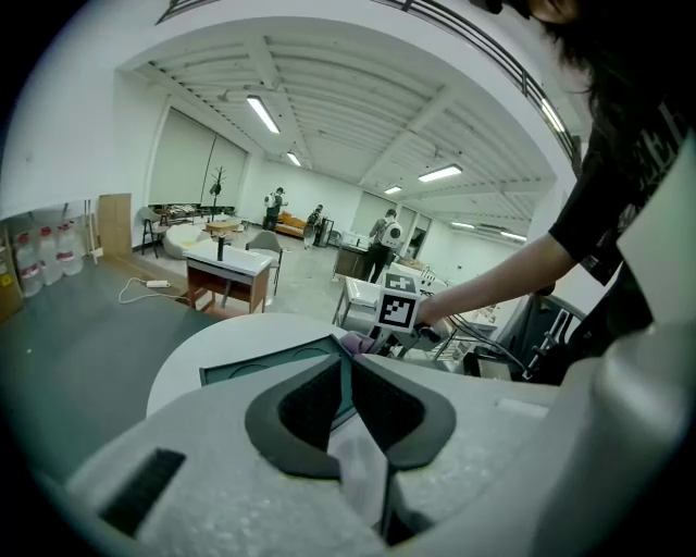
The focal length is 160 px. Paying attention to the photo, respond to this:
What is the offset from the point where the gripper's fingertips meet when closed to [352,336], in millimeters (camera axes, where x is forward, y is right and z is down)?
(207, 1, 70)

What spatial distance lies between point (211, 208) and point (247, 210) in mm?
1346

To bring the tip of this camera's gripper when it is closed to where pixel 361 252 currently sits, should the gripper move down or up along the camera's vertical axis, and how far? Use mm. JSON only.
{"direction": "up", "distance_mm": 528}

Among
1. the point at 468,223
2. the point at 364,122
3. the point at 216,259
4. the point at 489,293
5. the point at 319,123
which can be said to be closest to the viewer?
the point at 489,293

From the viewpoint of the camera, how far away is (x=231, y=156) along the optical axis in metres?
3.534

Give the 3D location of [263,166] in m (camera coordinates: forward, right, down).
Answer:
(4.474, -2.774, -3.546)

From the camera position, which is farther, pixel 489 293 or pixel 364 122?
pixel 364 122

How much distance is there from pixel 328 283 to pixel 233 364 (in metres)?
2.903

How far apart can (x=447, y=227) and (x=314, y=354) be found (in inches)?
221.55

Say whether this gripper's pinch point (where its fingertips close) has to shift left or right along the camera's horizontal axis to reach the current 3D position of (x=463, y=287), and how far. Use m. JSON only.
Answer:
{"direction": "right", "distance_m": 0.191}

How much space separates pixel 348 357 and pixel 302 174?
569.2 centimetres

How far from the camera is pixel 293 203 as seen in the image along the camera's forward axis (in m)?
4.900

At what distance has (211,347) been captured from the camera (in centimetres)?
27.6

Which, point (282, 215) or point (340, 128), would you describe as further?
point (282, 215)

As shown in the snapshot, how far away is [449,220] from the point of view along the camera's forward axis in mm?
4549

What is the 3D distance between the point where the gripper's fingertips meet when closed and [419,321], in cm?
21.1

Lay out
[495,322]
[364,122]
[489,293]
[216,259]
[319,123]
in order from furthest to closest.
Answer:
1. [319,123]
2. [364,122]
3. [495,322]
4. [216,259]
5. [489,293]

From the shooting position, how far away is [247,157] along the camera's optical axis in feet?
13.788

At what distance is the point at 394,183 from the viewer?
4.411 metres

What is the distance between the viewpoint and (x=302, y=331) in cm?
42.9

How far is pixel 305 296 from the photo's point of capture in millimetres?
2418

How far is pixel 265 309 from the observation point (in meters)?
1.832

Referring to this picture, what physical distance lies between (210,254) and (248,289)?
1.497ft

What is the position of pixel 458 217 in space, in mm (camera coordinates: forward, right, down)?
(4453, 3448, -1825)

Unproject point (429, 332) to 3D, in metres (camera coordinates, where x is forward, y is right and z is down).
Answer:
(0.279, 0.150, 0.107)

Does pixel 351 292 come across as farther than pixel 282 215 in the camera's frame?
No

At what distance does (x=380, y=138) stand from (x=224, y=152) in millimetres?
4112
